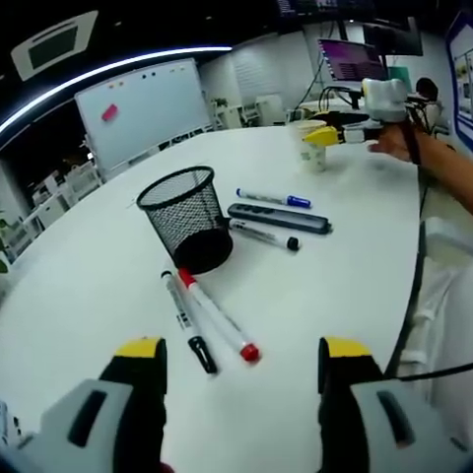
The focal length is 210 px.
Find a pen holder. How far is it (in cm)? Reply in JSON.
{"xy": [180, 204], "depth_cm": 18.2}
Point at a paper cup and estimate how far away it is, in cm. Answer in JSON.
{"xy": [311, 155], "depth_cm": 34.7}
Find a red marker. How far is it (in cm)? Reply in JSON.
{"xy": [225, 324], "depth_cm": 16.4}
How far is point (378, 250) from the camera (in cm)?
19.4
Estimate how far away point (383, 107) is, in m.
0.22
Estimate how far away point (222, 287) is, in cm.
21.4
